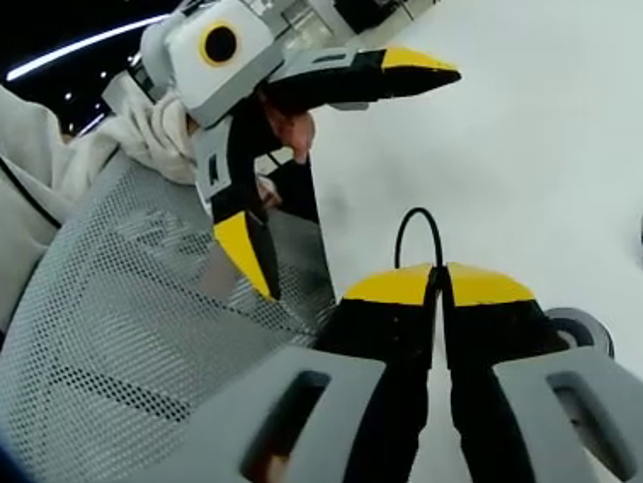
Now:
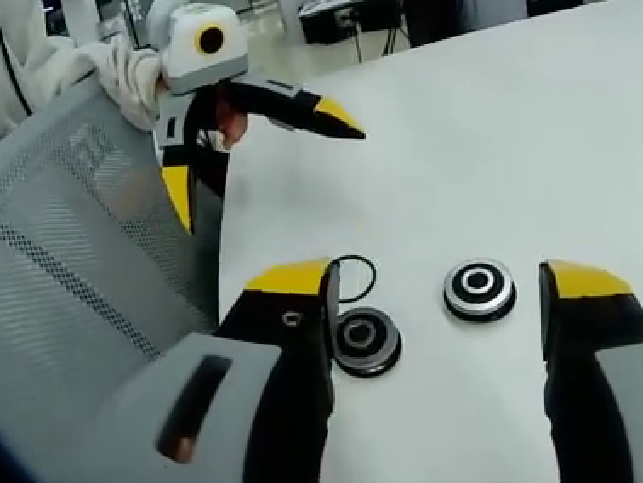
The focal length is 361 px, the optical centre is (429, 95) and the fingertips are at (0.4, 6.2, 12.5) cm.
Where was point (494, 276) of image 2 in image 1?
out of view
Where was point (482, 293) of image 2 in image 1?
out of view
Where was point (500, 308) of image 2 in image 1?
out of view
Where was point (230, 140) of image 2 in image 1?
[301, 151]
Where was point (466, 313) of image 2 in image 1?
out of view
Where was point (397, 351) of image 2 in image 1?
[610, 352]
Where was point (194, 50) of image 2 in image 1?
[205, 65]
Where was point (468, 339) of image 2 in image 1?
out of view
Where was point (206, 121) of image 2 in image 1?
[262, 143]
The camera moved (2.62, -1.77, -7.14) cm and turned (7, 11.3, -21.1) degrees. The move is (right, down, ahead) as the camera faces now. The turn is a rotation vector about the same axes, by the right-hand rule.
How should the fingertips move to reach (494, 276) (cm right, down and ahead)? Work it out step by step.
In image 1: out of view, so can't triangulate
Estimated depth ≈ 19.5 cm
Right of the camera ≈ 3.9 cm
Down from the camera ≈ 10.9 cm
Offset = (right, down, depth) - fingertips = (3.9, 10.9, 19.5) - (0.4, 6.2, 12.5) = (3.5, 4.7, 7.0) cm
Between the fingers? no
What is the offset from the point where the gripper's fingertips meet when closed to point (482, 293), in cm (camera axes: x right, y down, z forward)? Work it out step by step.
In image 1: out of view, so can't triangulate
Estimated depth ≈ 18.5 cm
Right of the camera ≈ 3.1 cm
Down from the camera ≈ 11.5 cm
Offset = (right, down, depth) - fingertips = (3.1, 11.5, 18.5) - (0.4, 6.2, 12.5) = (2.7, 5.3, 6.0) cm
Between the fingers? no
